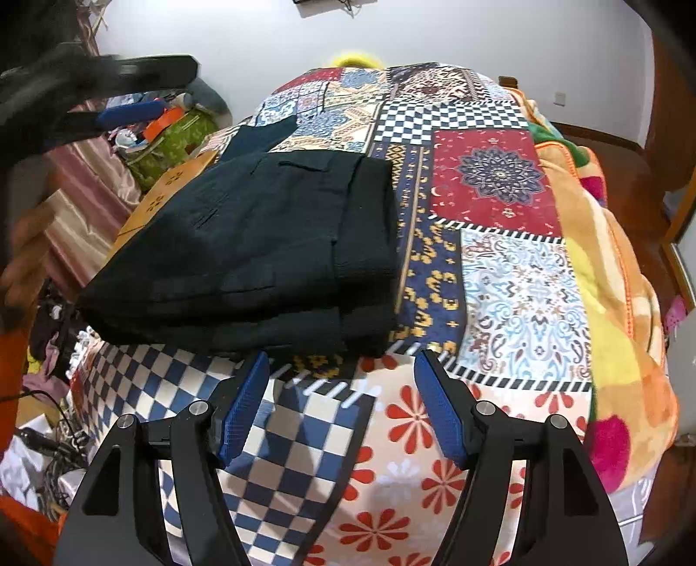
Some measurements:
- How much distance separates the camera from the point at (475, 161), in centimeters?
- 29.8cm
- How much distance separates the camera from the point at (159, 422), in centimeters?
- 6.6cm
- How much distance separates the camera from the point at (423, 373), in centimeters?
- 10.2cm
- How much distance separates the camera from the point at (342, 375), in centimeters?
- 13.6cm
- How much distance separates the camera from the point at (422, 109), in centimeters?
- 36.4cm
- How much distance separates the camera from the point at (386, 486), in centimeters?
- 11.1cm
- Estimate, in the real 3D scene, the distance from the point at (159, 422) to the point at (386, 486). Answer in centimeters.
- 11.1cm
